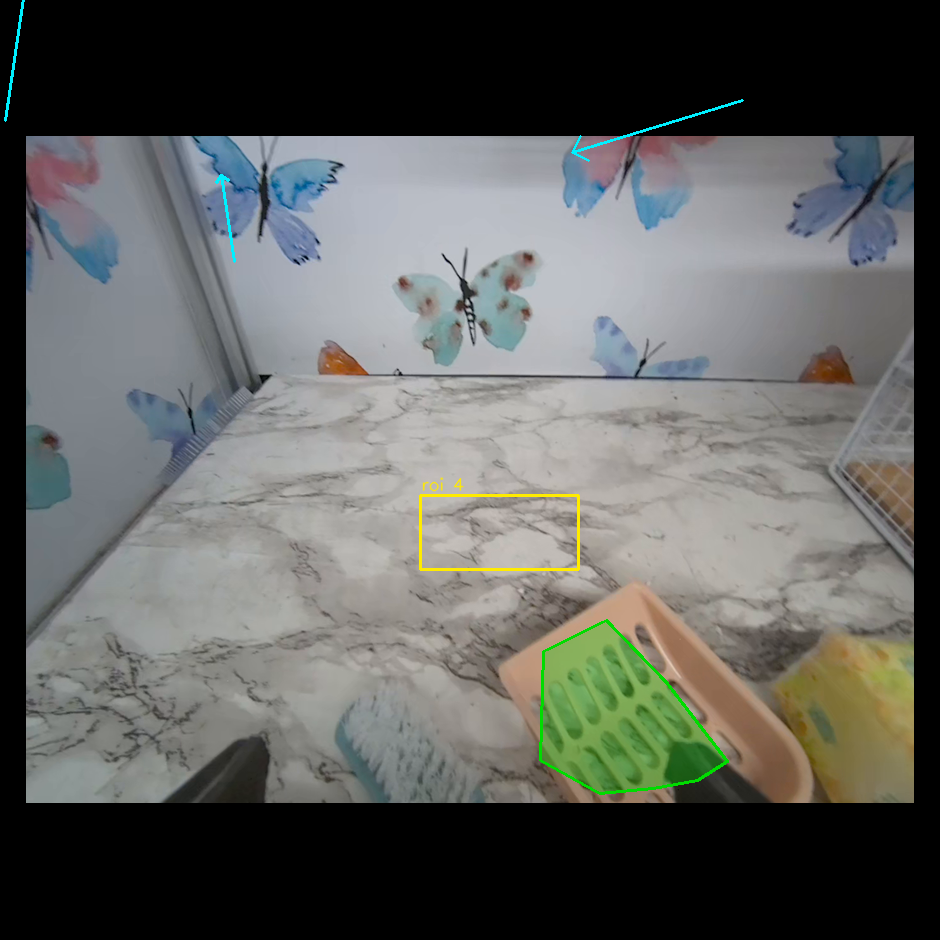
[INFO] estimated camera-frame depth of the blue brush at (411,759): 17.4 cm
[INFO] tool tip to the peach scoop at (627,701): 12.4 cm
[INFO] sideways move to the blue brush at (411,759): left by 2.2 cm
